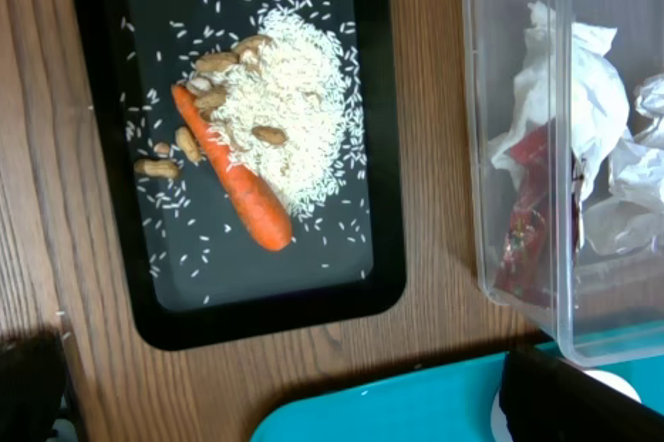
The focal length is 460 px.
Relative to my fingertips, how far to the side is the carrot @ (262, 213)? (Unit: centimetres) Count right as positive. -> -1.5
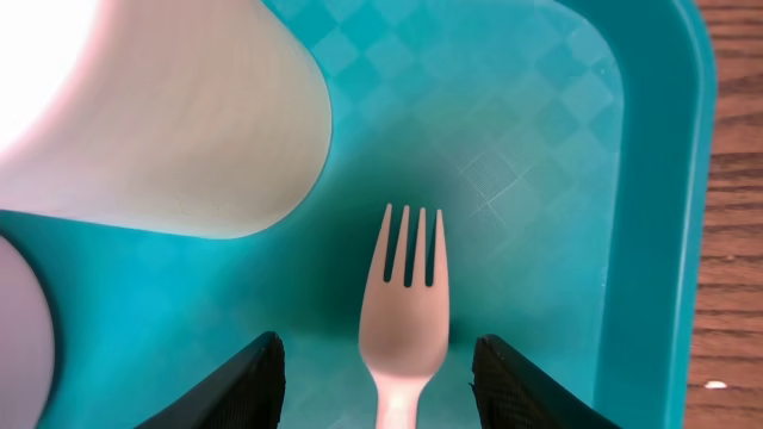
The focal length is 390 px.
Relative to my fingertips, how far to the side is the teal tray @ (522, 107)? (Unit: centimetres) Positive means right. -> +4.5
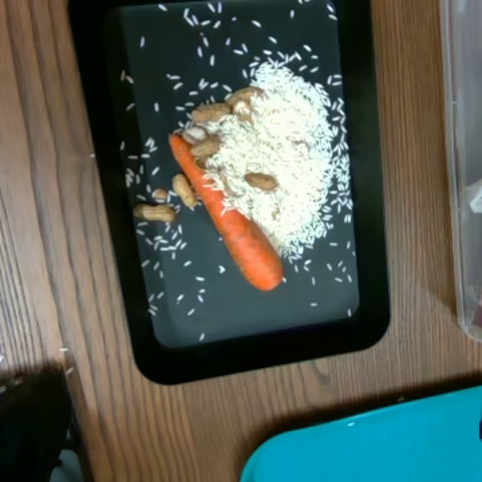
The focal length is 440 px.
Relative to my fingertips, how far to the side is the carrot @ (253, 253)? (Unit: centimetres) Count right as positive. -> -1.7
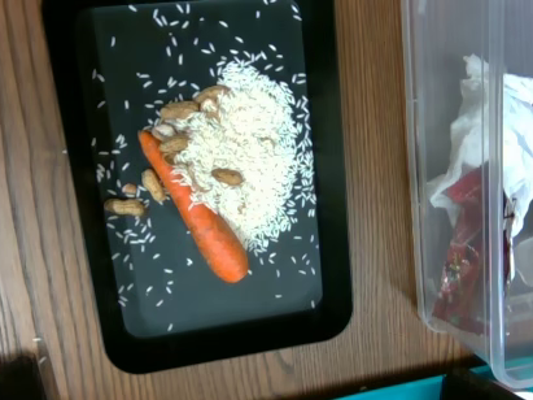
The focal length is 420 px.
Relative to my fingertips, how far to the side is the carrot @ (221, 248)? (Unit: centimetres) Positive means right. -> -1.5
